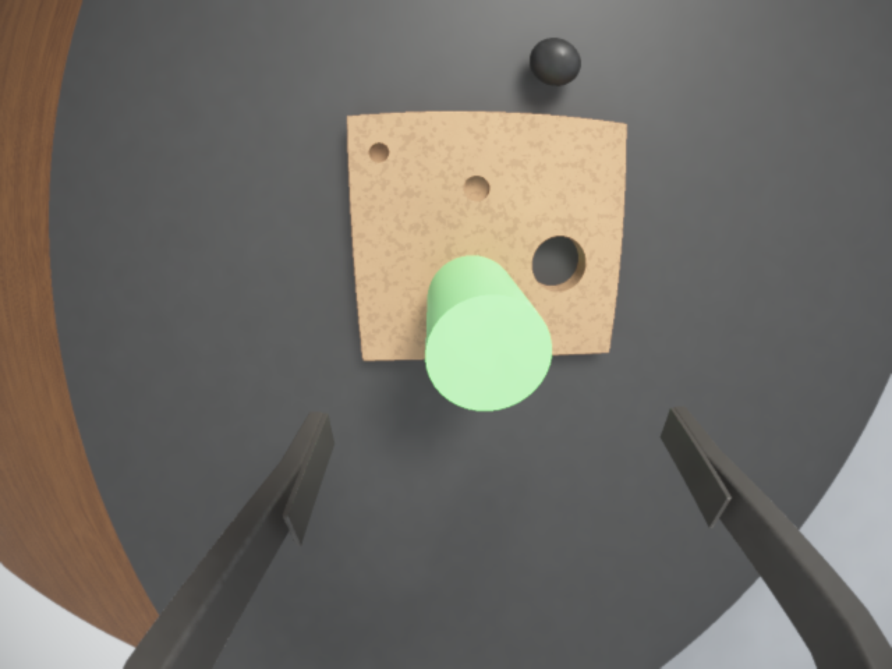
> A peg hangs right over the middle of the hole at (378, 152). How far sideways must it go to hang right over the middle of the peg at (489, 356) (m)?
0.09 m
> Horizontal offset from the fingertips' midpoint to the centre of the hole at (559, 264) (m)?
0.05 m
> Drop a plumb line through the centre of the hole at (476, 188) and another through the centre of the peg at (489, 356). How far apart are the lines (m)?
0.06 m
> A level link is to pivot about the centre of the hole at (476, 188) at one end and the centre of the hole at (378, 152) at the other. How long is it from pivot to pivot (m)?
0.05 m
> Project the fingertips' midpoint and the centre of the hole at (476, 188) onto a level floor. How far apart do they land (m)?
0.07 m
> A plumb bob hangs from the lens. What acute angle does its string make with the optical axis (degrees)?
22°
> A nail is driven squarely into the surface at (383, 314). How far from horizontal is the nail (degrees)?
90°
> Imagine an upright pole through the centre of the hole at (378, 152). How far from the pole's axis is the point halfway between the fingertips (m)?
0.10 m
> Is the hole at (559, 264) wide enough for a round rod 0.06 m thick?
no
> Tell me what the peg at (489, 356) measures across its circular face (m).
0.04 m
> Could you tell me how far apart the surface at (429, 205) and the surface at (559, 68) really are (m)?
0.09 m
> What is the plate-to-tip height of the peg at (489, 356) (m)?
0.07 m
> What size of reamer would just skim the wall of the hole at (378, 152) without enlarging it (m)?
0.01 m
